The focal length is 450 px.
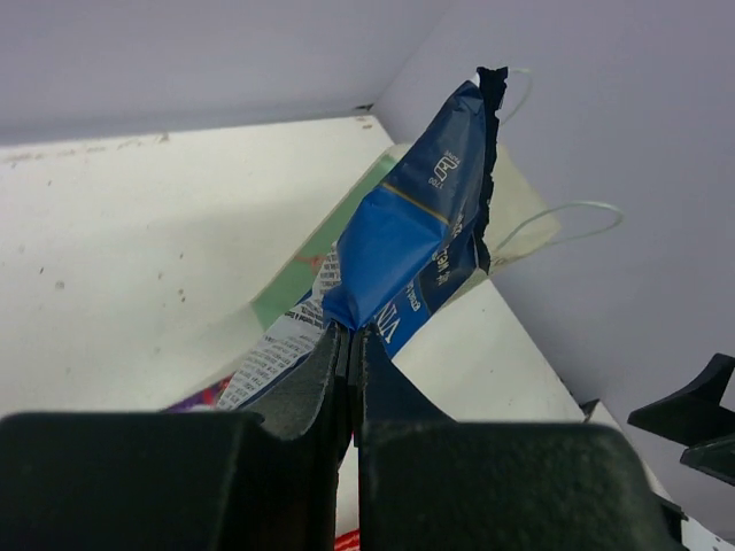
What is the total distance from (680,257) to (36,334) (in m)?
0.845

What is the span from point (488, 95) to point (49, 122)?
1.679ft

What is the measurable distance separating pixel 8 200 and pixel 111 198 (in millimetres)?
89

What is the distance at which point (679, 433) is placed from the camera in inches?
17.42

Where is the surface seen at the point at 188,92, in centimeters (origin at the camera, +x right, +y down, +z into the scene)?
(-23.7, -23.8, 56.5)

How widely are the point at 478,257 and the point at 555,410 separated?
68.5 centimetres

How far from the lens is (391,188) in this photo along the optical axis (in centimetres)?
14.8

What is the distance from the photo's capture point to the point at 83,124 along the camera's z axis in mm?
500

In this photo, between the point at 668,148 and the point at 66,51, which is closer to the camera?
the point at 66,51

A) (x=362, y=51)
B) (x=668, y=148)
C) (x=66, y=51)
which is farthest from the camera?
(x=362, y=51)

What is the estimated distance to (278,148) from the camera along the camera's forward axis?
0.682 m

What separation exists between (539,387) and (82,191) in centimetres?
72.8

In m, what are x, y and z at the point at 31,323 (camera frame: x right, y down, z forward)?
(-0.301, 0.039, 0.388)

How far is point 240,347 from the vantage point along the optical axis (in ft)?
1.609

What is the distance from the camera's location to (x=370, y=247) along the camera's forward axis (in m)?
0.142

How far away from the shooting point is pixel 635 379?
80.7cm

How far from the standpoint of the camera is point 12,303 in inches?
15.18

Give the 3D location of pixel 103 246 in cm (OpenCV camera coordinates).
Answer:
(-27.8, -3.4, 45.6)

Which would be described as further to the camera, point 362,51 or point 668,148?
point 362,51

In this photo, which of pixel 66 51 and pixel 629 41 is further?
pixel 629 41

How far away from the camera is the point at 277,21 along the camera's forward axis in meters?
0.556

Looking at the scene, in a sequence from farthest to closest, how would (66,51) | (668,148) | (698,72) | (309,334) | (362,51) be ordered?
1. (362,51)
2. (668,148)
3. (698,72)
4. (66,51)
5. (309,334)

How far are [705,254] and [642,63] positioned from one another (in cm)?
30.3
